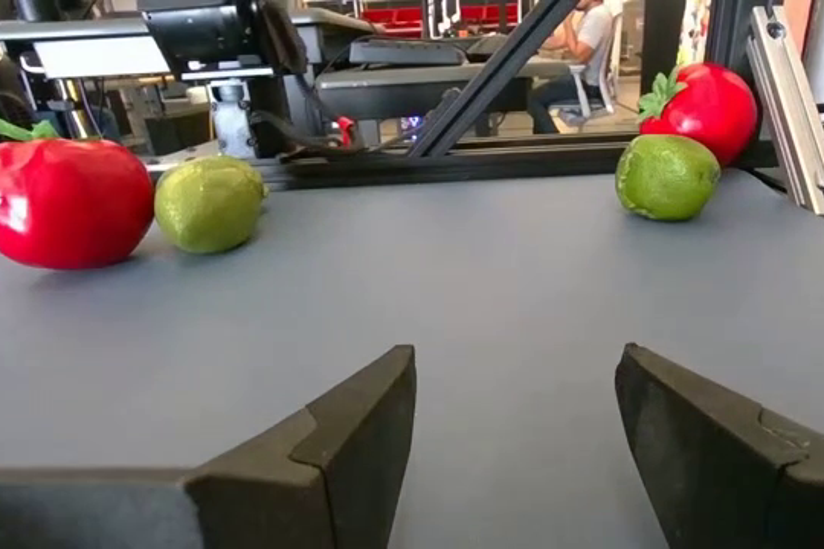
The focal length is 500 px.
After a 30 cm push forward along its pointing axis, is the end effector still shy of the red fruit at column 61, row 200? Reply YES or NO.
Answer:
NO
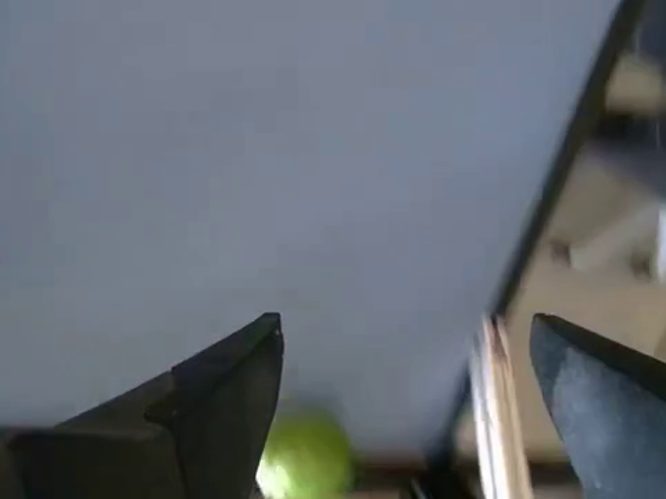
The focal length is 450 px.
After a 20 cm push forward along its pointing axis, is the end effector still shy of the lime at column 305, row 453? Reply YES or NO.
Answer:
NO
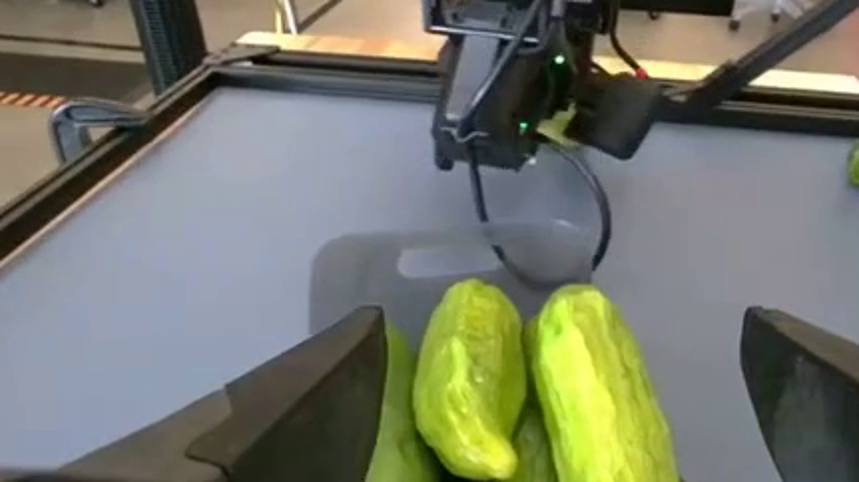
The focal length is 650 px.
After a 30 cm push forward along its pointing axis, is the end effector still shy of the cucumbers at column 545, row 405? Reply YES or NO.
Answer:
NO
